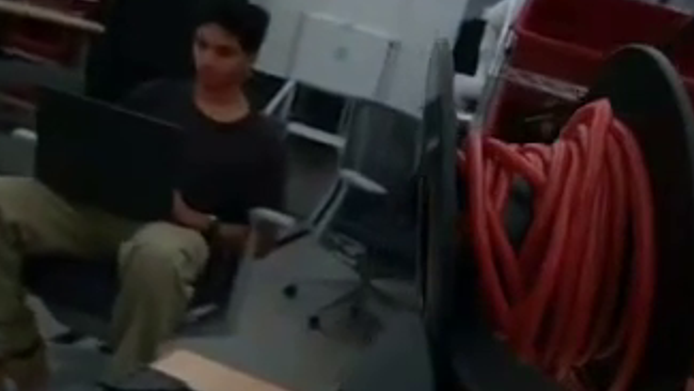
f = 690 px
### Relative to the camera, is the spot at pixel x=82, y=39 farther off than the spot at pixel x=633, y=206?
Yep

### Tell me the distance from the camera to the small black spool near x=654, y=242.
10.3 centimeters

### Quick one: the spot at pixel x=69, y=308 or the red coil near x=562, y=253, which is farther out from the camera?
The spot at pixel x=69, y=308

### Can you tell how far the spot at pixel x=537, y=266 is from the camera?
10.8 centimeters

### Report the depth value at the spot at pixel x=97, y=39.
384.1 centimeters

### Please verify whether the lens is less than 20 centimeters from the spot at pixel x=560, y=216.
Yep

